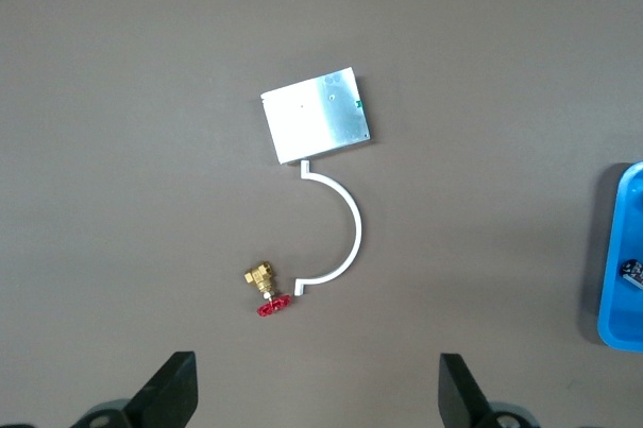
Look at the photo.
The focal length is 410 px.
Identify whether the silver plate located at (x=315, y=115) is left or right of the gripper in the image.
left
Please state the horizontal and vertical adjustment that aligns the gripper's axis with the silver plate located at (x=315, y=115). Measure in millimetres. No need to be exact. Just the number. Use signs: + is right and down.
[-29, -170]
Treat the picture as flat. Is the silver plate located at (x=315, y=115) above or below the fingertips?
above
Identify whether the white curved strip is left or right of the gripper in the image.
left
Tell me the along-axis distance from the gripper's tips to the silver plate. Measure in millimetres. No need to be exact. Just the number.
413
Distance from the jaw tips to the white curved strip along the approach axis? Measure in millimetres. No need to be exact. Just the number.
432
